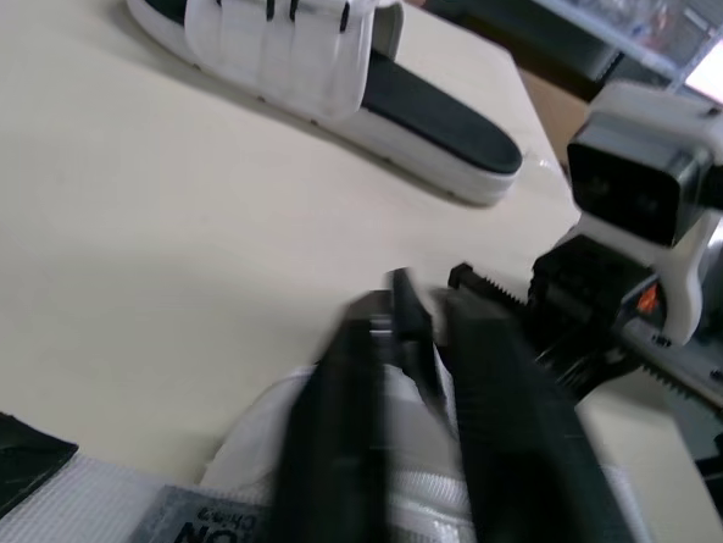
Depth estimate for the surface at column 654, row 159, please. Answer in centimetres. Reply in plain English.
The camera is separated from the surface at column 654, row 159 by 14.0 cm.
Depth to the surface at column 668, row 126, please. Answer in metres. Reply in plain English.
The surface at column 668, row 126 appears at a camera distance of 0.139 m.
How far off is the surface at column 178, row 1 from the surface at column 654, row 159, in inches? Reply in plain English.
The direct distance between the surface at column 654, row 159 and the surface at column 178, row 1 works out to 10.5 in.
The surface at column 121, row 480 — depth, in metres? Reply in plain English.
Seen from the camera, the surface at column 121, row 480 lies at a depth of 0.089 m.
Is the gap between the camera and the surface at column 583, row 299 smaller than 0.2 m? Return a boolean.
true
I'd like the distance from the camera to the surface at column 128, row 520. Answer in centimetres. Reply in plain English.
The distance between the lens and the surface at column 128, row 520 is 8.2 cm.
